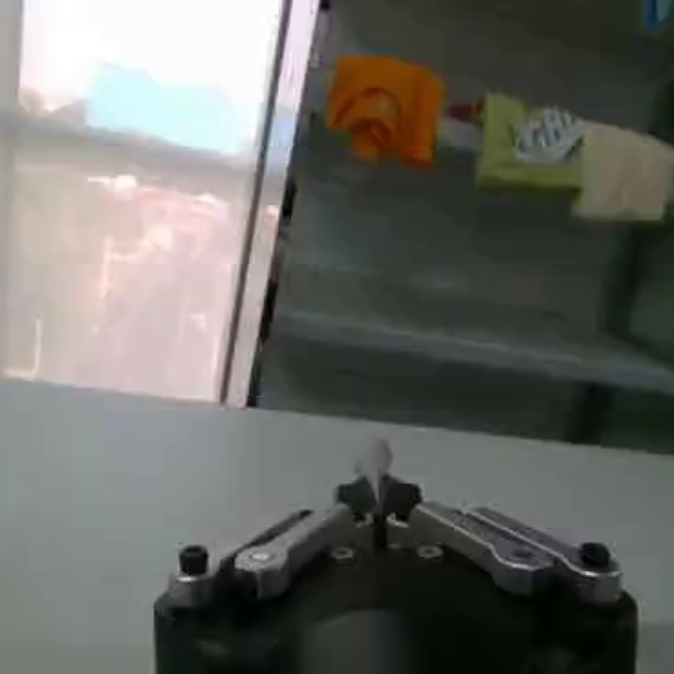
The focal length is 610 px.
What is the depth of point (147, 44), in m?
1.392
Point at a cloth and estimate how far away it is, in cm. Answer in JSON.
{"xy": [383, 92], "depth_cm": 93.5}
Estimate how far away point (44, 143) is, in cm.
142.9
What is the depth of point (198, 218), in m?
1.518
